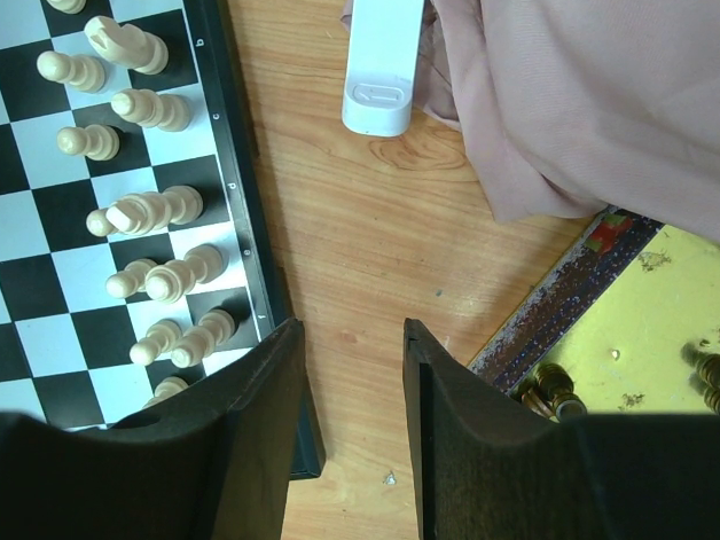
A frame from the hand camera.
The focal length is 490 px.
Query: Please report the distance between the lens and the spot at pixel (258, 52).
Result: Depth: 23.1 centimeters.
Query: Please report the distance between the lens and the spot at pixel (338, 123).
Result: Depth: 23.4 centimeters.
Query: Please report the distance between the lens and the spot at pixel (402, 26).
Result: Depth: 20.0 centimeters.
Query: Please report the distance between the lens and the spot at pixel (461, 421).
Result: Depth: 7.2 centimeters.
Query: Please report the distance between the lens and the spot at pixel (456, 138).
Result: Depth: 23.0 centimeters.
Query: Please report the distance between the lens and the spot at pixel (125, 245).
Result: Depth: 24.1 centimeters.
